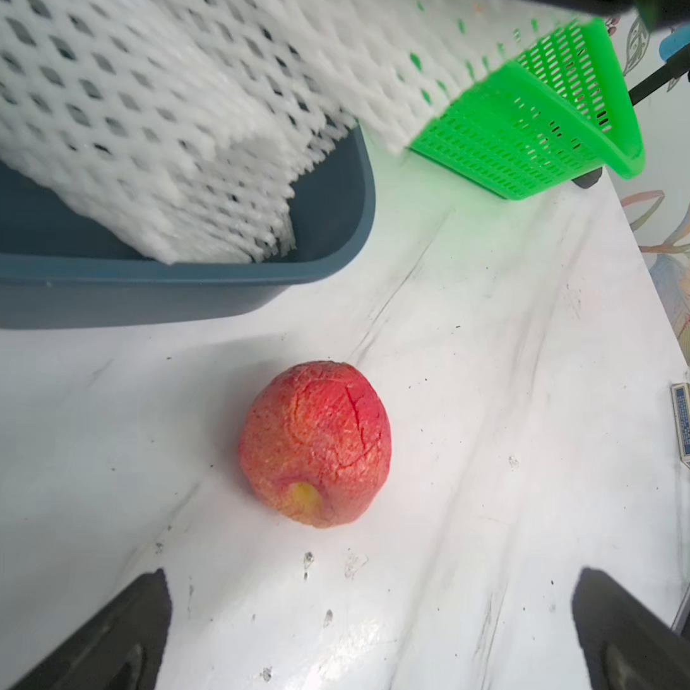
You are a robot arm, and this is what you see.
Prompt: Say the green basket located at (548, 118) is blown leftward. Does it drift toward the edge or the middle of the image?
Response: The middle.

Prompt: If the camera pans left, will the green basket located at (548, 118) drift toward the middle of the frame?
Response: No.

